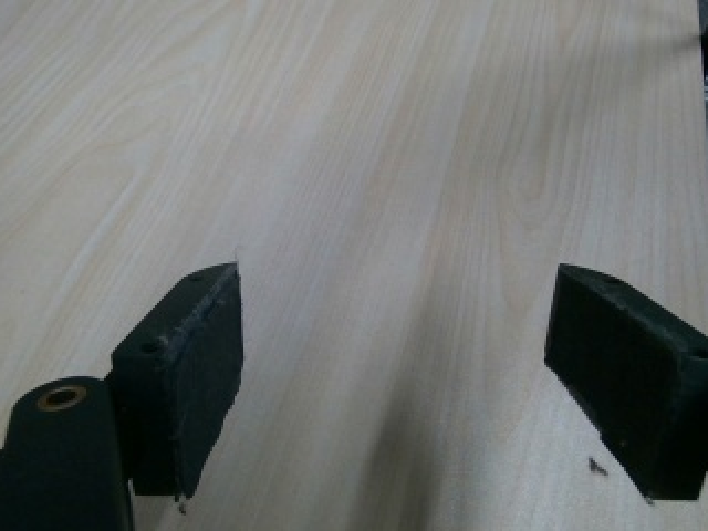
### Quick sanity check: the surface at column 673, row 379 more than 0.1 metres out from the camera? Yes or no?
No

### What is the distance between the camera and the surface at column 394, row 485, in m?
That's 0.143 metres.

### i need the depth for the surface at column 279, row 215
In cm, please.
Looks like 19.0 centimetres.

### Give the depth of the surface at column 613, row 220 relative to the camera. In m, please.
Estimated at 0.191 metres.

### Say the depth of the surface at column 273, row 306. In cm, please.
Its depth is about 17.1 centimetres.

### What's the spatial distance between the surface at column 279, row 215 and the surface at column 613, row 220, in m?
roughly 0.133 metres

